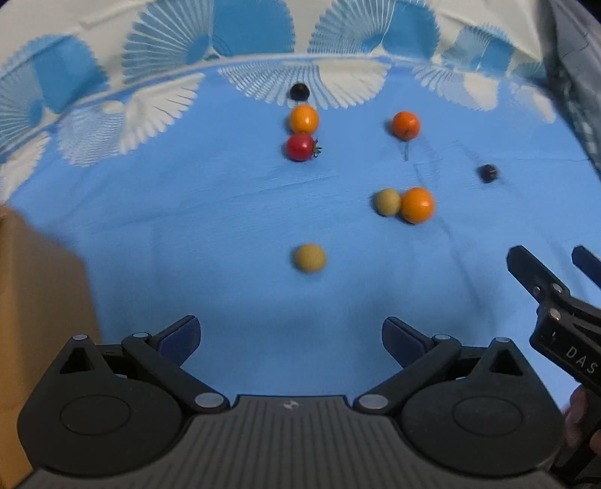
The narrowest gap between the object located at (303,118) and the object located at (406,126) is 0.10 meters.
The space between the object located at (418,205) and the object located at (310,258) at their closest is 0.10 meters.
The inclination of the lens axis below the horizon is 68°.
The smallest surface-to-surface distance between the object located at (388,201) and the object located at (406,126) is 0.09 meters.
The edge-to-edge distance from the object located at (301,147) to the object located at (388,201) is 0.08 meters.
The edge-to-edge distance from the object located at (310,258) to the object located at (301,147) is 0.10 meters.
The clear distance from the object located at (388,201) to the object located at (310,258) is 0.08 meters.
